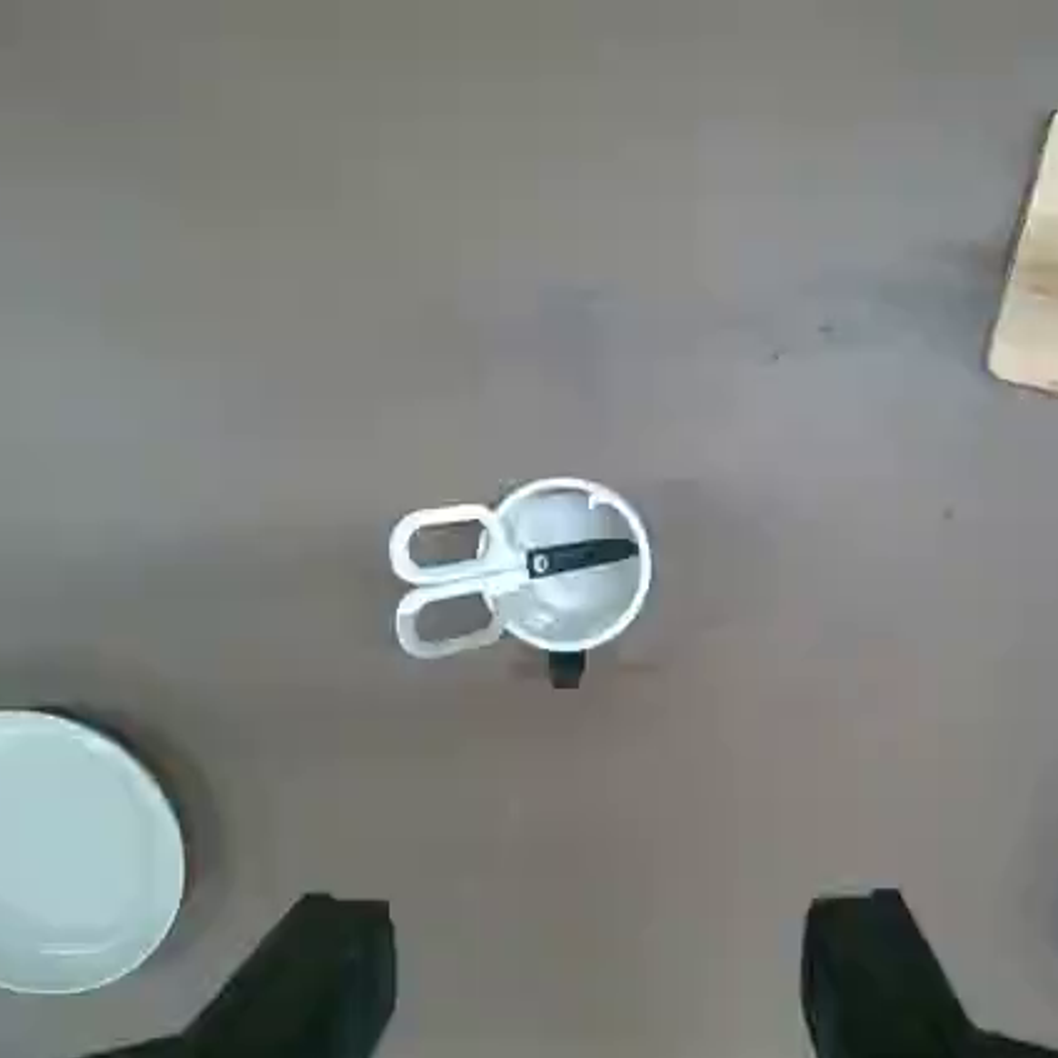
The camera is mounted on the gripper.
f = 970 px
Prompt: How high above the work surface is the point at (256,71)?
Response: 0.000 m

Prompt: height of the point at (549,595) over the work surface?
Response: 0.018 m

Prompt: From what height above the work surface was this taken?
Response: 0.608 m

